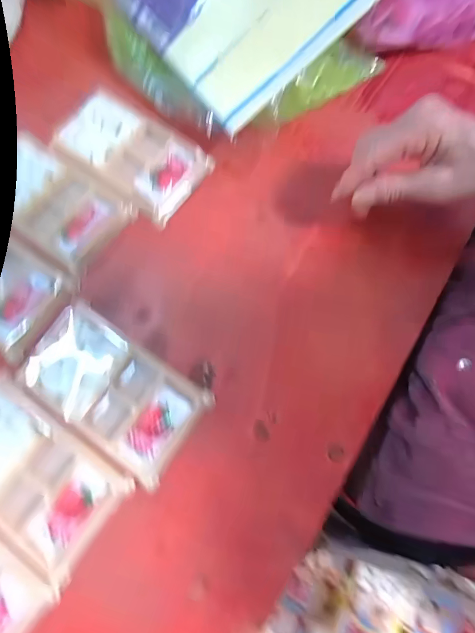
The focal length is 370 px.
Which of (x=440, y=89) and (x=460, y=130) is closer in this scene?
(x=460, y=130)

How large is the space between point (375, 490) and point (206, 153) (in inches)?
13.51

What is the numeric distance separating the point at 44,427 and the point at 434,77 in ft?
1.53

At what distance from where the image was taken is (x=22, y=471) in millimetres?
263

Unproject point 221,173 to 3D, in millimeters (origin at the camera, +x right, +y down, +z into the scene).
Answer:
(-14, -127, 326)

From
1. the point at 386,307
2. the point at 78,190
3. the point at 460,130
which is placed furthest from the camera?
the point at 78,190

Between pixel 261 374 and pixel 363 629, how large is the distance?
0.40 meters

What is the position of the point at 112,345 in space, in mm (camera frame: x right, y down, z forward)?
(-97, 23, 283)

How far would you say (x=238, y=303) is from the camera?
30.0 centimetres

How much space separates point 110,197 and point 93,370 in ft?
0.50

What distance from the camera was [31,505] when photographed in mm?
258

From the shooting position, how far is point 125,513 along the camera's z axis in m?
0.26

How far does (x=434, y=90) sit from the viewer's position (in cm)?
35.5

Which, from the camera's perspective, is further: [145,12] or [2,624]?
[145,12]

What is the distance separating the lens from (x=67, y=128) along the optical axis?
0.33 m

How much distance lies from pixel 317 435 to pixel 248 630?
134 mm

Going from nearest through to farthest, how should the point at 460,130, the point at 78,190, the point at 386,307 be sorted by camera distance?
the point at 460,130
the point at 386,307
the point at 78,190

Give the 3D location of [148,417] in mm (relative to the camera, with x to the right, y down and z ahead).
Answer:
(-65, 74, 269)

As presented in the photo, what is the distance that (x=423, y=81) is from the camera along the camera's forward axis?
1.159 ft

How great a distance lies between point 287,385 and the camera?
28.7 cm

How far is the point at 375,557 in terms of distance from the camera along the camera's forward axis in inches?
12.09

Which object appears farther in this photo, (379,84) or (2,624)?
(379,84)

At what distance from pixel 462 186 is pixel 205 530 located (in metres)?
0.29
